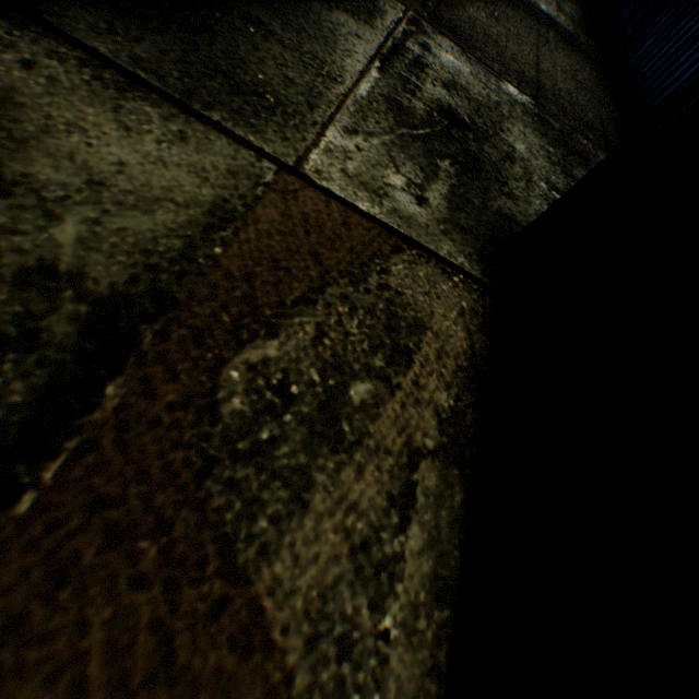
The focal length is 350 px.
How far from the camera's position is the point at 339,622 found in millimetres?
1456

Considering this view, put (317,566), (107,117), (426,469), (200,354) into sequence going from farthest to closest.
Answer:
1. (107,117)
2. (426,469)
3. (200,354)
4. (317,566)

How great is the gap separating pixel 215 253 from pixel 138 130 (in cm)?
96

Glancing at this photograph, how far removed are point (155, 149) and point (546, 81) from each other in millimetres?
6525

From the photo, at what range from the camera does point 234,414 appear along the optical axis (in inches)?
64.7

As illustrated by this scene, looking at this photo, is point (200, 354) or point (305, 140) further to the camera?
point (305, 140)

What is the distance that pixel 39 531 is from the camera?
123 centimetres

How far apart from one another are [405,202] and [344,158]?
60cm

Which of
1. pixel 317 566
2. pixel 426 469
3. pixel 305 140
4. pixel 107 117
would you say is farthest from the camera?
pixel 305 140

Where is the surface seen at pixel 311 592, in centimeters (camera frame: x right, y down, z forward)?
(-16, 102, 146)

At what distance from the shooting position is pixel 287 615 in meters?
1.40

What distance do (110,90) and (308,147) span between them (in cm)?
127

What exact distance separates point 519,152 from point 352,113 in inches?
88.4

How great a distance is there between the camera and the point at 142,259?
179 cm

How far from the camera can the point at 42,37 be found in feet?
7.00

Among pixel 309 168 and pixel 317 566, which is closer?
pixel 317 566

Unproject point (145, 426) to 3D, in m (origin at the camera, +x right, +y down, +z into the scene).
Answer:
(-0.86, 0.33, 1.48)

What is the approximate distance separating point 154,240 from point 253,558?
5.34 feet

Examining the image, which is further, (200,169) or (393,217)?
(393,217)

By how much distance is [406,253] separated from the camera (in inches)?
102

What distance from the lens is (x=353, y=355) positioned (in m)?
2.04

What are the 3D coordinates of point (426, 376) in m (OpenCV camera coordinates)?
(0.48, 0.17, 2.18)

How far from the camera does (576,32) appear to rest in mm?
8242
